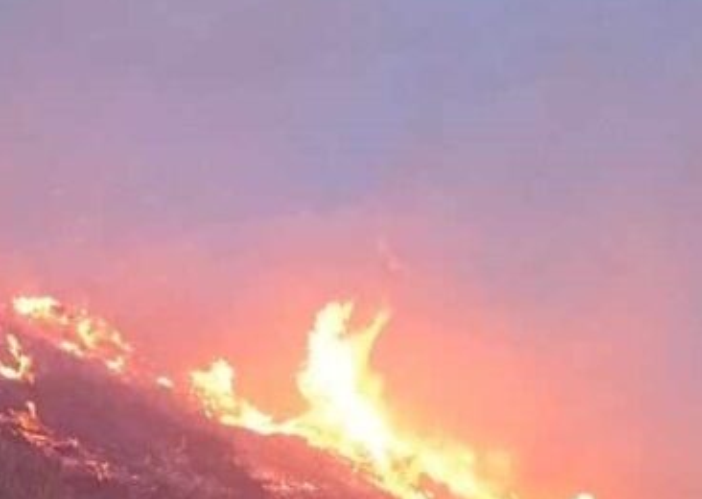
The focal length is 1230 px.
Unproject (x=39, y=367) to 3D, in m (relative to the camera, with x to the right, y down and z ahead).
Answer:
(-6.05, 2.28, 23.34)

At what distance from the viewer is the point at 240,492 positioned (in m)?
19.0

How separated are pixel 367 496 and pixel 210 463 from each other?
14.0 feet

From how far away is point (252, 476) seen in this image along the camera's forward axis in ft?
67.1

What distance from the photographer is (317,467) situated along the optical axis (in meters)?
24.1

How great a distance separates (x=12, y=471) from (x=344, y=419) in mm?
22324

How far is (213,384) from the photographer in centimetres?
3125

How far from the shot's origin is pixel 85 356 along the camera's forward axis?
1109 inches

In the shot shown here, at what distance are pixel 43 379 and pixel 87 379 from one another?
1092 mm

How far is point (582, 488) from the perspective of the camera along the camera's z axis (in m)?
52.9

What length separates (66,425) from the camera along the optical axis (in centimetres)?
1953

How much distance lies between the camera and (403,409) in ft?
182

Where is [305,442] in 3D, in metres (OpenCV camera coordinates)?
(-0.97, 4.17, 26.44)

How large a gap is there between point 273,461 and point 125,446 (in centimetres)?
479

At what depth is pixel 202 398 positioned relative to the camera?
1133 inches

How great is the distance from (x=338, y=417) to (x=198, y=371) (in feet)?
19.6

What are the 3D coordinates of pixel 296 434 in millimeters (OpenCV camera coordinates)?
(-1212, 4138, 27315)
